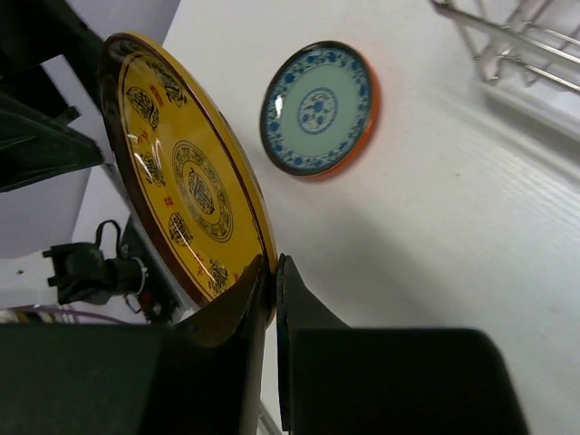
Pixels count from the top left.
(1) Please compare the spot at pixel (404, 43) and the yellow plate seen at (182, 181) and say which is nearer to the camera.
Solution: yellow plate seen at (182, 181)
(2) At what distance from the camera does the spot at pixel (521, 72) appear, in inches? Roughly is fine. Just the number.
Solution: 11
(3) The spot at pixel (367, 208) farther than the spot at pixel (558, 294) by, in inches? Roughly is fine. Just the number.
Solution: 4
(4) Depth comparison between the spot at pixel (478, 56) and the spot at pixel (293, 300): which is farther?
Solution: spot at pixel (478, 56)
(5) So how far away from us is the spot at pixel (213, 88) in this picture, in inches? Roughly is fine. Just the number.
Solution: 21
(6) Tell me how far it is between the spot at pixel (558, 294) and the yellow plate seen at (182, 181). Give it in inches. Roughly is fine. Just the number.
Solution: 11
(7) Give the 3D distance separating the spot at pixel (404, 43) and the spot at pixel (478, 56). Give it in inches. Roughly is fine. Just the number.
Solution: 3
